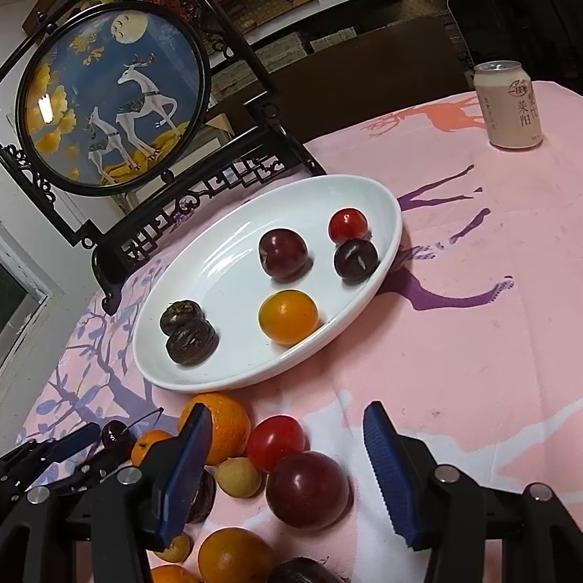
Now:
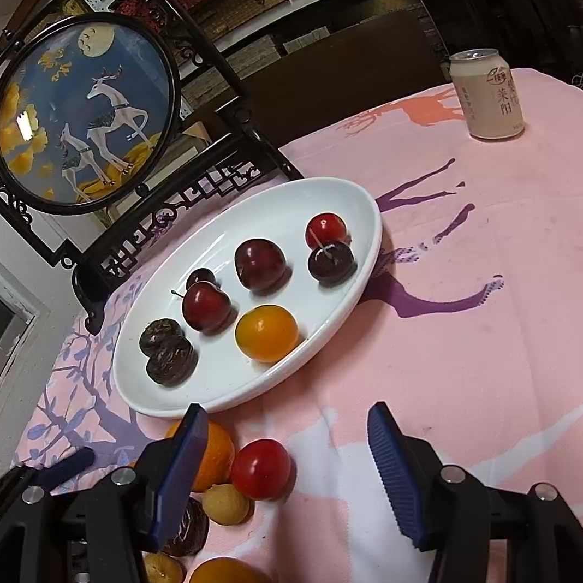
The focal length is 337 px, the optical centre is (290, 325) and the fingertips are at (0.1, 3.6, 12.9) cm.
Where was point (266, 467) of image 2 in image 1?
[281, 442]
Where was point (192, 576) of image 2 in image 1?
[202, 546]
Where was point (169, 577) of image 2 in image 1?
[177, 547]
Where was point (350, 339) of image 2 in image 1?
[367, 327]
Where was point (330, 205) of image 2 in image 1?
[353, 201]
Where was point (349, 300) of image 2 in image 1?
[367, 291]
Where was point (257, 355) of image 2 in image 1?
[278, 336]
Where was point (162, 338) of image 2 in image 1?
[183, 318]
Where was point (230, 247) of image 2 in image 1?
[254, 235]
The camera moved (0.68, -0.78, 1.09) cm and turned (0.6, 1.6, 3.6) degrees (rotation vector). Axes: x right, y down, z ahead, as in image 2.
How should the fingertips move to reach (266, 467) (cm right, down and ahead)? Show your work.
Match in image 1: (281, 442)
Lens distortion: too large to triangulate
Estimated depth ≈ 15.1 cm
Right of the camera ≈ -1.2 cm
Down from the camera ≈ 6.8 cm
From the fingertips = (right, down, depth) - fingertips = (-1.2, 6.8, 15.1) - (0.1, 3.6, 12.9) = (-1.3, 3.2, 2.2) cm
Between the fingers? no
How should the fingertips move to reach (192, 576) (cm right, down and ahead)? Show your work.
Match in image 1: (202, 546)
Lens distortion: too large to triangulate
Estimated depth ≈ 11.8 cm
Right of the camera ≈ -4.5 cm
Down from the camera ≈ 11.6 cm
From the fingertips = (right, down, depth) - fingertips = (-4.5, 11.6, 11.8) - (0.1, 3.6, 12.9) = (-4.6, 8.0, -1.1) cm
Between the fingers? no
